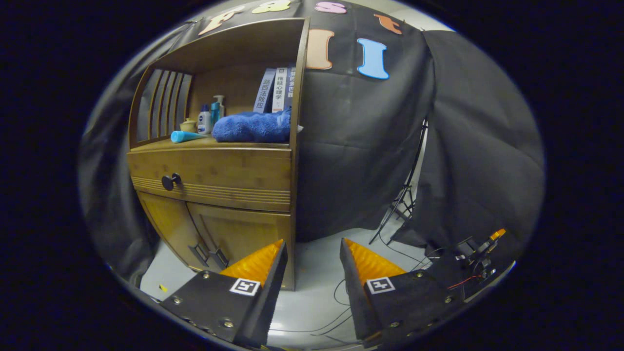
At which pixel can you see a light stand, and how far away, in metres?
[406, 188], 0.970 metres

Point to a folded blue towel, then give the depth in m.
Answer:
(253,127), 0.256 m

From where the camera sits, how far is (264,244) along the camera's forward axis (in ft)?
1.228

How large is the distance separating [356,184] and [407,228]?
23.71 inches

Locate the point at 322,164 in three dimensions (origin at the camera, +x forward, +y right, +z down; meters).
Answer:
(0.741, 0.030, -0.092)

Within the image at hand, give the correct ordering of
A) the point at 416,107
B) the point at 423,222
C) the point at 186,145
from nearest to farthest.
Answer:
the point at 186,145 < the point at 416,107 < the point at 423,222

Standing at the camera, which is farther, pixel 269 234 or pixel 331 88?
pixel 331 88

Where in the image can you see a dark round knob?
[170, 181]

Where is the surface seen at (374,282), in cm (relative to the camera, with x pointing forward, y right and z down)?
(6.3, 3.0, 6.1)

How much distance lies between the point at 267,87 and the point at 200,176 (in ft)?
1.129

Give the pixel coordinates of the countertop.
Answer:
[156,144]

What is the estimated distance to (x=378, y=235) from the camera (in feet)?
3.493

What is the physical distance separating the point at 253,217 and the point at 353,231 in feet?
3.035

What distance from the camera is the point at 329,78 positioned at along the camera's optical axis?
1.806ft

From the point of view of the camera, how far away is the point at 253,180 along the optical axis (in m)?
0.290

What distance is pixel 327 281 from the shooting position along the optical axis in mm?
662

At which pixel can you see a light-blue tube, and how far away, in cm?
[185,137], 28.5 cm

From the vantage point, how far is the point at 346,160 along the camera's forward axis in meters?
0.744

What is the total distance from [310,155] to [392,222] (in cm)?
99.6

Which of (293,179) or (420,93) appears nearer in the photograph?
(293,179)

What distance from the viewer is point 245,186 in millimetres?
294

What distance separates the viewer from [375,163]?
0.781 m

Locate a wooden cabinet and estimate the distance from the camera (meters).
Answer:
(219, 205), 0.307 meters
